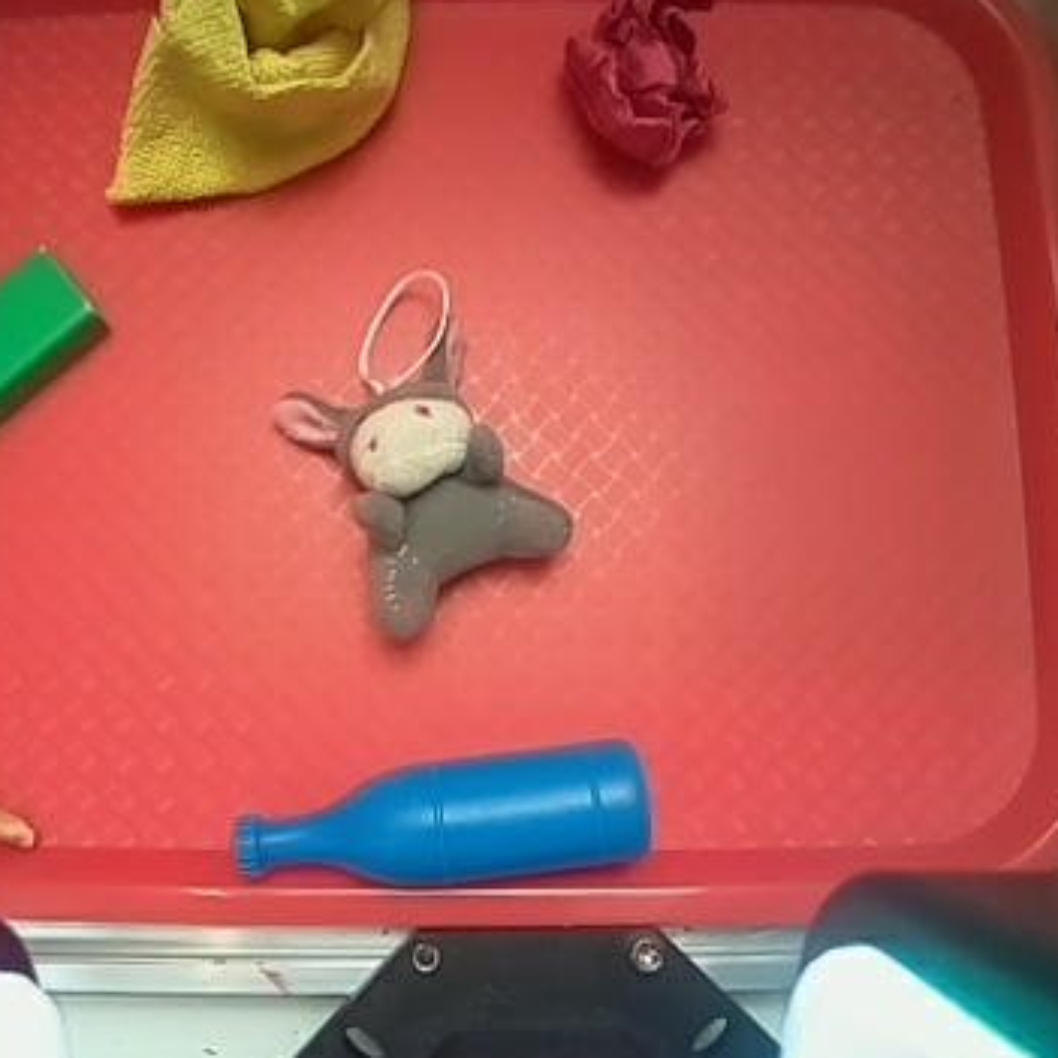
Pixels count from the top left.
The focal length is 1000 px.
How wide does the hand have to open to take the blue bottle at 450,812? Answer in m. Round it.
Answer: 0.03 m or so.
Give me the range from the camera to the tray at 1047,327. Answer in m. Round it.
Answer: 0.29 m from the camera.
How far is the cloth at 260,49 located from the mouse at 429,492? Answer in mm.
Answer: Looks like 143 mm.
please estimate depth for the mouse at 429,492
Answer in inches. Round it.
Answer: Somewhere near 11 in.
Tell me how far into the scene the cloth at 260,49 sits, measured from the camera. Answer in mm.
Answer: 287 mm, roughly.
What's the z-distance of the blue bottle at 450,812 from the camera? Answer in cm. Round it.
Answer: It's about 27 cm away.
